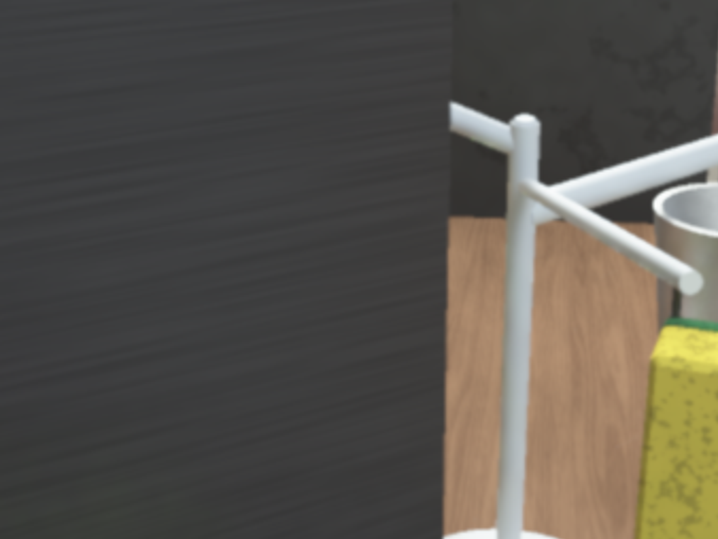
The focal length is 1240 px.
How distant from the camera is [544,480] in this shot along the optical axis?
67.7 cm

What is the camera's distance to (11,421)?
0.25m

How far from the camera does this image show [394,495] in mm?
312

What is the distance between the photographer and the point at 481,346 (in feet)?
2.74

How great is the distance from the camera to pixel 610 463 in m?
0.69

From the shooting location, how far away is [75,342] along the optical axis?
0.26m

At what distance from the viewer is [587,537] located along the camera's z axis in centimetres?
62.6
